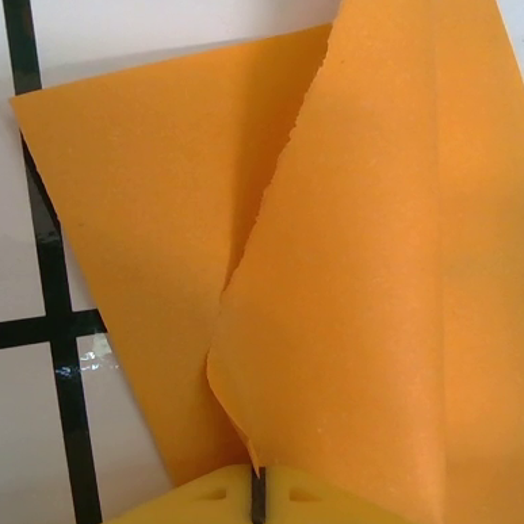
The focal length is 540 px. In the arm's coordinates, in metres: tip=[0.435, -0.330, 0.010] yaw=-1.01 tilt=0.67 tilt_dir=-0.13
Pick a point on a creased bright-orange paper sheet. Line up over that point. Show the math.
Creased bright-orange paper sheet: pixel (417, 234)
Going straight down, the gripper lands at: (250, 488)
Error right in the picture ≈ 0.022 m
Error up in the picture ≈ 0.046 m
Picture right, in the arm's axes = (cos(yaw), sin(yaw)) = (cos(-1.01), sin(-1.01)) = (0.532, -0.847)
Picture up, in the arm's axes = (-sin(yaw), cos(yaw)) = (0.847, 0.532)
Move = error right * picture right + error up * picture up = 0.022 * (0.532, -0.847) + 0.046 * (0.847, 0.532) = (0.051, 0.006) m
New position = tip + move = (0.435, -0.330) + (0.051, 0.006) = (0.486, -0.324) m
Distance to move = sqrt(0.051^2 + 0.006^2) = 0.051 m
Lined up before the move (within 0.02 m)? 0.051 >= 0.02, so no
